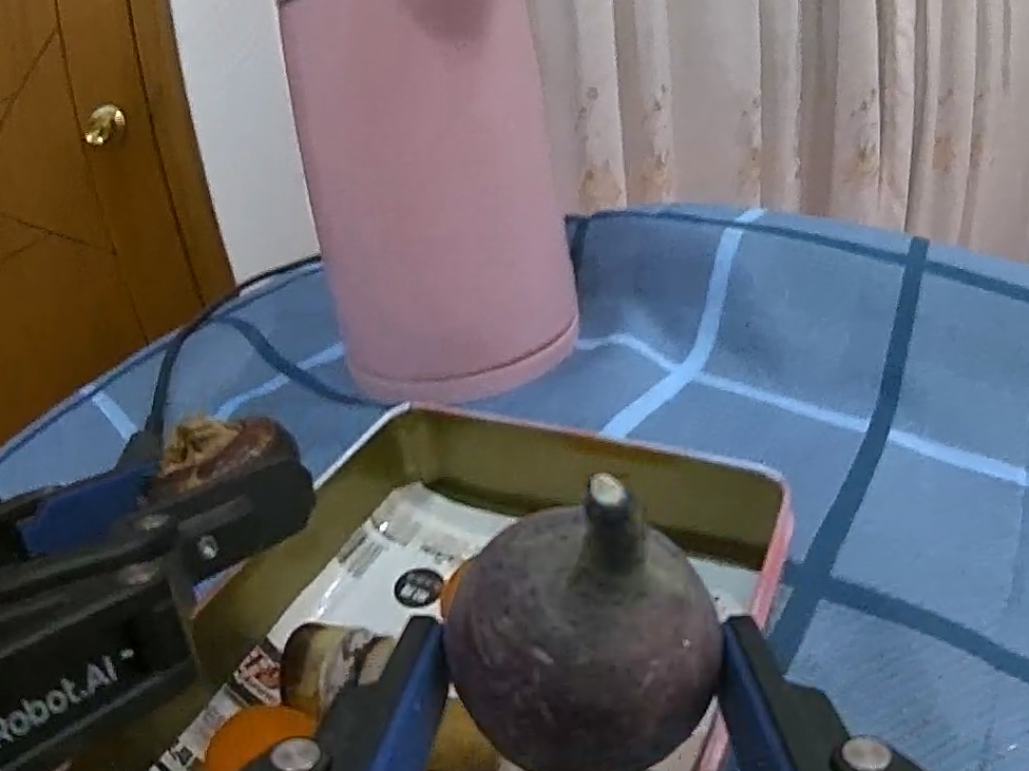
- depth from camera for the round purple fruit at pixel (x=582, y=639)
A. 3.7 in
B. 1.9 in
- A
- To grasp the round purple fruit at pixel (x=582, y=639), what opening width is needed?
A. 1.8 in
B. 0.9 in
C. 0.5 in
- A
